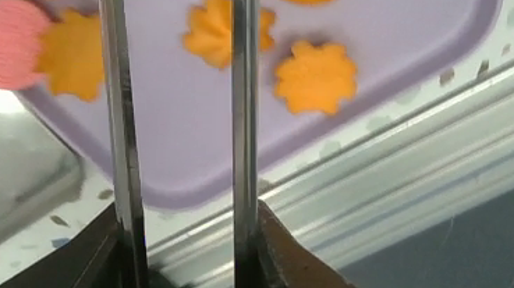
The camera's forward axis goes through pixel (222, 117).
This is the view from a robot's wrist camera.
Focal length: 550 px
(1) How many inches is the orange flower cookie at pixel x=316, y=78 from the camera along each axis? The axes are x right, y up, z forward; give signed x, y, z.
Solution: 1.8, 0.7, 10.6
